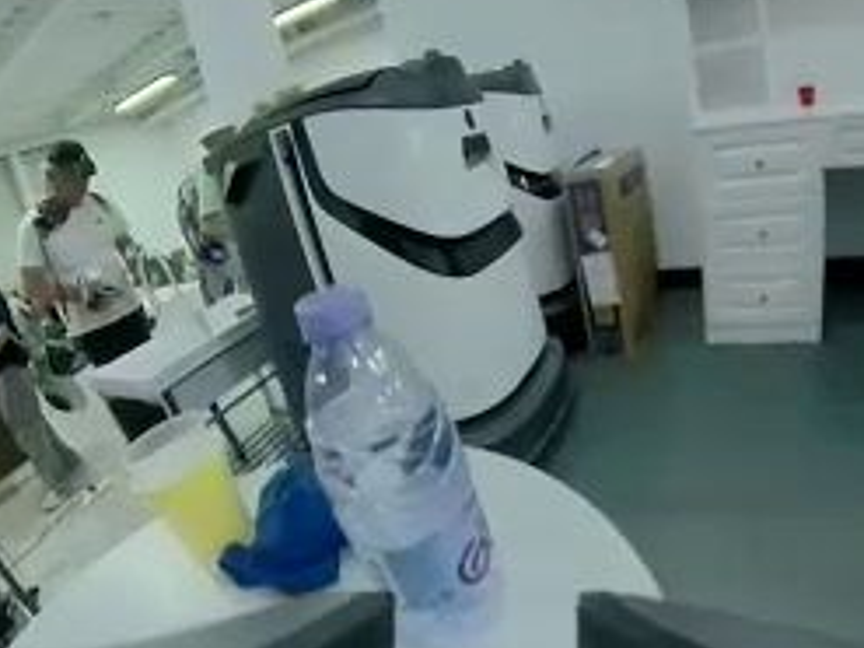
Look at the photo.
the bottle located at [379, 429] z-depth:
21.5 cm
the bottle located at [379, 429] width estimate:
6.2 cm
